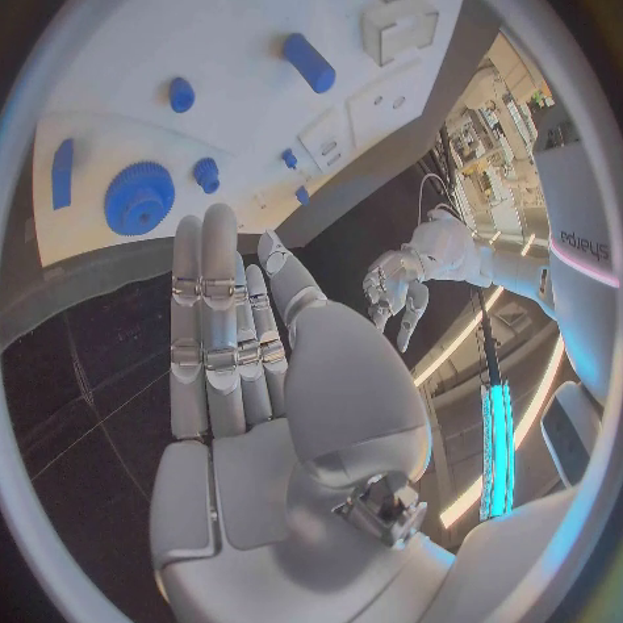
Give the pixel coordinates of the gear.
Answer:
[137,197]

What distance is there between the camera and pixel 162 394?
0.508 m

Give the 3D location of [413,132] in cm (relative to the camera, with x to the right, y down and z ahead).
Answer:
(24.0, -33.1, 29.1)

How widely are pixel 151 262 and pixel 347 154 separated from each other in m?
0.328

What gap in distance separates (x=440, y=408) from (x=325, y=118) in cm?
344.0

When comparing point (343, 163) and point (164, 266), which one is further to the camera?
point (343, 163)

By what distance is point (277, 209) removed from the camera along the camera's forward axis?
313 mm

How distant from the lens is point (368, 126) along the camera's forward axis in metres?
0.201

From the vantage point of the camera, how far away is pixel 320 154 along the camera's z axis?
8.32 inches

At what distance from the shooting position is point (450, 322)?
4.110 ft

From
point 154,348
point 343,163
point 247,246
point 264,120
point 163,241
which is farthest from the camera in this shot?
point 154,348

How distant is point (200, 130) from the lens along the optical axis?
0.276 feet

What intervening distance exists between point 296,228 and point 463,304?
1.590 m

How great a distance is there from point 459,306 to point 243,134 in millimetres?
1762

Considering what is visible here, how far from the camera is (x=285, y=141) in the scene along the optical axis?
16.4 centimetres

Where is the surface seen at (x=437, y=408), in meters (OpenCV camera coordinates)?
(2.143, 1.309, 2.414)

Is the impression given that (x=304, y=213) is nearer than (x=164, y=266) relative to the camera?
No

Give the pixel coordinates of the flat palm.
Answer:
(253,479)

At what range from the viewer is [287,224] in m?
0.416
